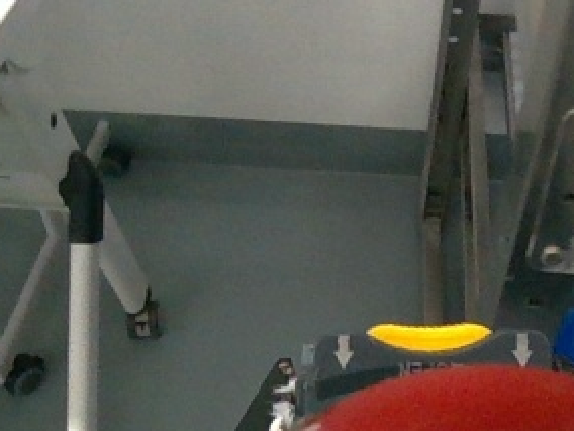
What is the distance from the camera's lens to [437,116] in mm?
1177

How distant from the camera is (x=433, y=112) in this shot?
46.46 inches

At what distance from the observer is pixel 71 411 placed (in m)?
0.939

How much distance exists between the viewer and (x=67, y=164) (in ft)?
3.056

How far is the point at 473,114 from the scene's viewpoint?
1.124 m

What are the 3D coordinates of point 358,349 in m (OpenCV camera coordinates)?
(0.009, 0.016, 0.100)

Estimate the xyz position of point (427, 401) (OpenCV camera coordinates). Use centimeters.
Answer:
(1.2, 1.6, 7.2)

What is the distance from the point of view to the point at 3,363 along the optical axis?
117.6 cm

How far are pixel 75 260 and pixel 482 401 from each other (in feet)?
2.951

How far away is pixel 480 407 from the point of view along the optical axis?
7.2 cm

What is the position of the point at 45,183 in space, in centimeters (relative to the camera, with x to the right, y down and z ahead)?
(-26.9, -3.7, 94.0)

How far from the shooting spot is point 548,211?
46.6 cm

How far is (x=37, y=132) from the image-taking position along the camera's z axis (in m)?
0.869
